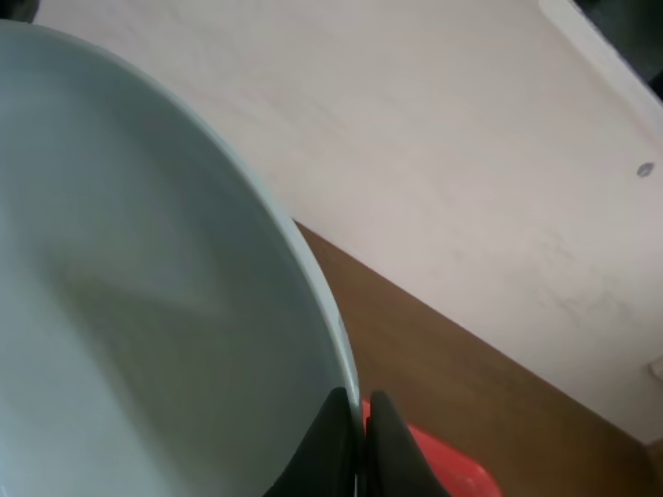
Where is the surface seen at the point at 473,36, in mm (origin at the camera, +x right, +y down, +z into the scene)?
(145, -216, 446)

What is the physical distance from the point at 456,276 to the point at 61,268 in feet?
1.870

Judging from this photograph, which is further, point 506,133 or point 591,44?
point 506,133

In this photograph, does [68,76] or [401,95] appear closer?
[68,76]

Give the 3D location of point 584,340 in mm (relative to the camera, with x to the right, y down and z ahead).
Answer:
(407, 147, 693)

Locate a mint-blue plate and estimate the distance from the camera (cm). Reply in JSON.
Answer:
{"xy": [101, 278], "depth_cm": 13.0}

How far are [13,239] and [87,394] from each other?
0.168ft

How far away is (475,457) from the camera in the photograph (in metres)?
0.524

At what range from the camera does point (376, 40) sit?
0.459m

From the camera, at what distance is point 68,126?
114mm

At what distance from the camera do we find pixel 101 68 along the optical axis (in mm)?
101

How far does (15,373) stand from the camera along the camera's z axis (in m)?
0.146

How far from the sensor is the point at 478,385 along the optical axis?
62.9cm

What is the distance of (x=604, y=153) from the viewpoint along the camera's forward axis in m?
0.504

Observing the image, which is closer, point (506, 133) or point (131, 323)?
point (131, 323)

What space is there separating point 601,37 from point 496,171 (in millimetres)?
172

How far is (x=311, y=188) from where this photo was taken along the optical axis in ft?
1.888

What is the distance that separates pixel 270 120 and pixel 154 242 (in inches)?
17.06
